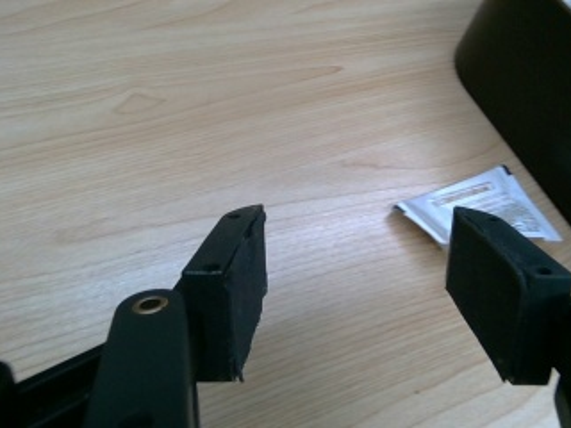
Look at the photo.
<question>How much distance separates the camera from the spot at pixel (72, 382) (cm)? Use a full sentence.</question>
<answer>The camera is separated from the spot at pixel (72, 382) by 6.6 centimetres.</answer>
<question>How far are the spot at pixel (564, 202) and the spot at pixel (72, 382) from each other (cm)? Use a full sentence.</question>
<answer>Going straight from the spot at pixel (564, 202) to the spot at pixel (72, 382) covers 20.1 centimetres.</answer>
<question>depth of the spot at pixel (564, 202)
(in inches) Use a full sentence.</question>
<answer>In camera coordinates, the spot at pixel (564, 202) has a depth of 6.8 inches.</answer>
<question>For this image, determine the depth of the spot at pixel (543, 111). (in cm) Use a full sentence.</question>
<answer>The camera is separated from the spot at pixel (543, 111) by 16.8 centimetres.</answer>
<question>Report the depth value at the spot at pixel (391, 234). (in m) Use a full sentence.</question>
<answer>The spot at pixel (391, 234) lies at roughly 0.164 metres from the camera.</answer>
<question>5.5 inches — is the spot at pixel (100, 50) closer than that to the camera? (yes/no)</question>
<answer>No</answer>
